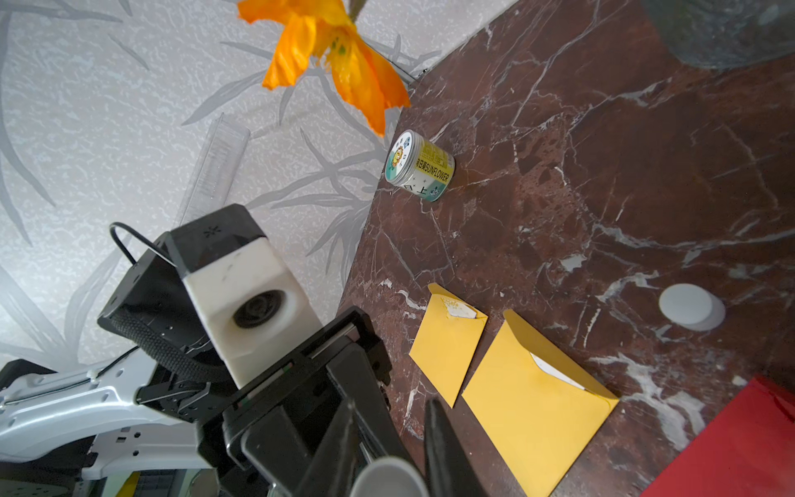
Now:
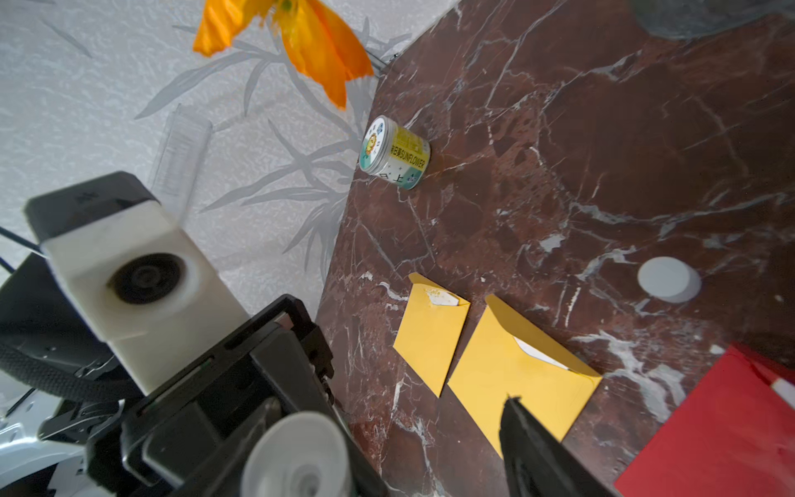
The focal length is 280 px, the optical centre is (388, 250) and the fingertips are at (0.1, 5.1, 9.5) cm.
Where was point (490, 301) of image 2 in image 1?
[508, 316]
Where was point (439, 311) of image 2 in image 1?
[456, 322]
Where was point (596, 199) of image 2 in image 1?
[619, 222]
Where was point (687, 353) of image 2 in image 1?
[708, 382]
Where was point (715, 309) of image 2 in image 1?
[739, 340]
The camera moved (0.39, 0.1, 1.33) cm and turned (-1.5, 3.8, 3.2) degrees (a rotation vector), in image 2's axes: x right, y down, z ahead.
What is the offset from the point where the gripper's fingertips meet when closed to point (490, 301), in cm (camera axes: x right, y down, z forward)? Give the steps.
In image 1: (508, 316)
Lens distortion: small
Without the rotation = (508, 316) rotated by (1.5, -3.8, -3.2) degrees = (489, 301)
Shift in x = 489 − 490 = -1 px, too small to triangulate
Depth ≈ 27.3 cm
Right of the camera ≈ 10.0 cm
Down from the camera ≈ 4.7 cm
From the fingertips = (right, down, depth) − fingertips = (10.0, 4.7, 27.3) − (0.1, 5.1, 9.5) = (9.9, -0.4, 17.8) cm
Between the fingers? no
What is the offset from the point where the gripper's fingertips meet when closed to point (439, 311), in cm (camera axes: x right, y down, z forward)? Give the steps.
In image 1: (456, 322)
Lens distortion: small
Without the rotation = (456, 322) rotated by (1.5, -3.8, -3.2) degrees = (440, 310)
Shift in x = 440 − 439 = 1 px, too small to triangulate
Depth ≈ 34.9 cm
Right of the camera ≈ 6.4 cm
Down from the camera ≈ 7.1 cm
From the fingertips = (right, down, depth) − fingertips = (6.4, 7.1, 34.9) − (0.1, 5.1, 9.5) = (6.3, 2.0, 25.4) cm
Between the fingers? no
